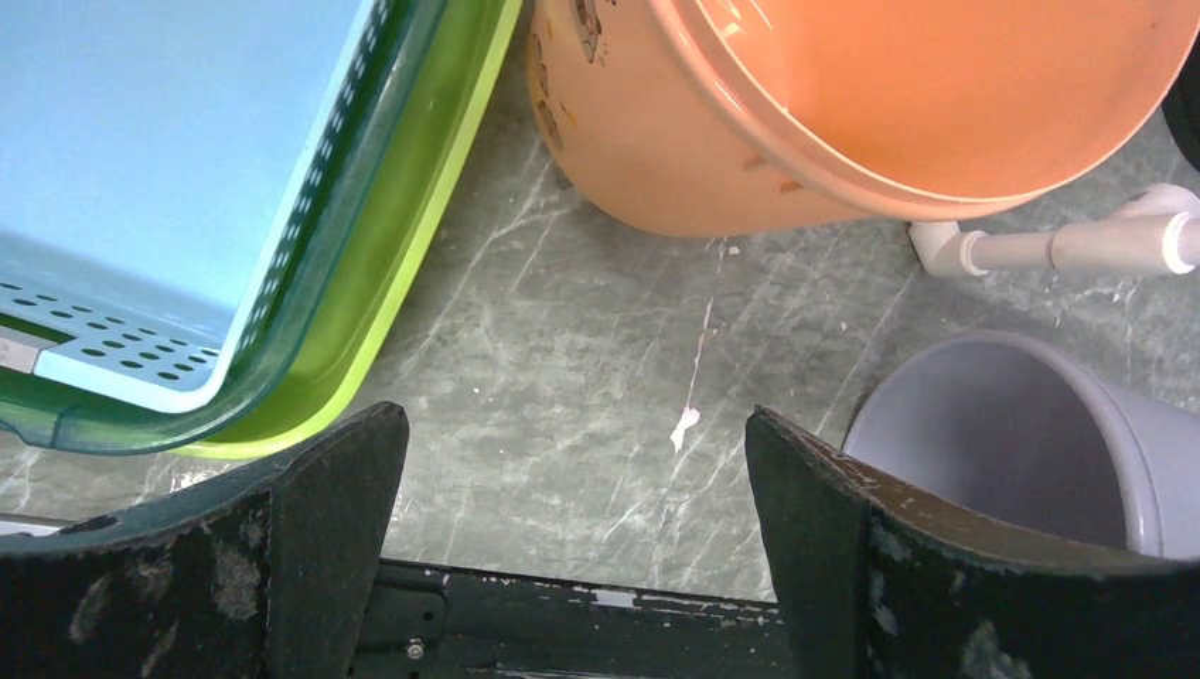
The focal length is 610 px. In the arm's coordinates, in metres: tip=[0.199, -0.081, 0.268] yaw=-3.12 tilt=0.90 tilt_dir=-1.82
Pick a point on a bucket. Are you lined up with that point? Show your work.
Bucket: pixel (743, 116)
Going straight down, the gripper lands at: (462, 357)
Error right in the picture ≈ 0.058 m
Error up in the picture ≈ 0.085 m
Picture right, in the arm's axes = (cos(yaw), sin(yaw)) = (cos(-3.12), sin(-3.12)) = (-1.000, -0.022)
Picture up, in the arm's axes = (-sin(yaw), cos(yaw)) = (0.022, -1.000)
Move = error right × picture right + error up × picture up = 0.058 × (-1.000, -0.022) + 0.085 × (0.022, -1.000) = (-0.056, -0.086) m
Target = tip + move = (0.199, -0.081) + (-0.056, -0.086) = (0.143, -0.167) m
Length of the move = √((-0.056)² + (-0.086)²) = 0.103 m
Lined up (within 0.02 m)? 0.103 ≥ 0.02, so no
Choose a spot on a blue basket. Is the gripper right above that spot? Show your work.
Blue basket: pixel (177, 130)
Going straight down, the gripper lands at: (462, 357)
Error right in the picture ≈ -0.150 m
Error up in the picture ≈ 0.120 m
Picture right, in the arm's axes = (cos(yaw), sin(yaw)) = (cos(-3.12), sin(-3.12)) = (-1.000, -0.022)
Picture up, in the arm's axes = (-sin(yaw), cos(yaw)) = (0.022, -1.000)
Move = error right × picture right + error up × picture up = -0.150 × (-1.000, -0.022) + 0.120 × (0.022, -1.000) = (0.153, -0.117) m
Target = tip + move = (0.199, -0.081) + (0.153, -0.117) = (0.352, -0.198) m
Length of the move = √(0.153² + (-0.117)²) = 0.193 m
Lined up (within 0.02 m)? 0.193 ≥ 0.02, so no
